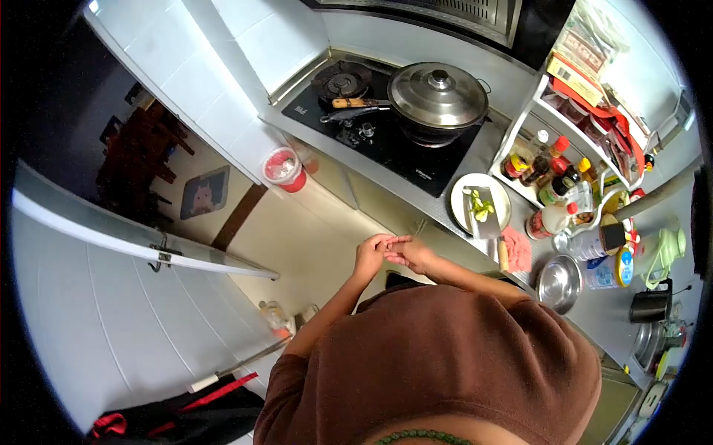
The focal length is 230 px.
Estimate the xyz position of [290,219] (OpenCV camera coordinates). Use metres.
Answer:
(-0.552, -0.021, 1.694)

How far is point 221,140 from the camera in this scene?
3.731ft

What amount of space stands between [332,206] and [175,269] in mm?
1190

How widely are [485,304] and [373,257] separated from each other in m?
0.28

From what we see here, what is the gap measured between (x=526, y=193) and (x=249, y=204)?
1.86 m

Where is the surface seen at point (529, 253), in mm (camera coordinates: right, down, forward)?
(530, 102, 578)

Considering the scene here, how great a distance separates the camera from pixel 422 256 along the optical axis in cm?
45.4

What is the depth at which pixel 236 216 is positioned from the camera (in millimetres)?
1707

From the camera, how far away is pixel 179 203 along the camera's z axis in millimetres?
1961

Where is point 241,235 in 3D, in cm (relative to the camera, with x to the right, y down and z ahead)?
(-99.2, 11.6, 169.7)

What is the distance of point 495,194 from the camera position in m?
0.63

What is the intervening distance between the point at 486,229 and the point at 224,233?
6.244ft

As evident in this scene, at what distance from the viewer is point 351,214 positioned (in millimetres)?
1543

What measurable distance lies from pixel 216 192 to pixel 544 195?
7.673 ft

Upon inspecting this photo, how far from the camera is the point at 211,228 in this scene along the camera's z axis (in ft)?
5.52

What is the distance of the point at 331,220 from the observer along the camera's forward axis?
1.59 meters

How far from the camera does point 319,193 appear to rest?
63.35 inches
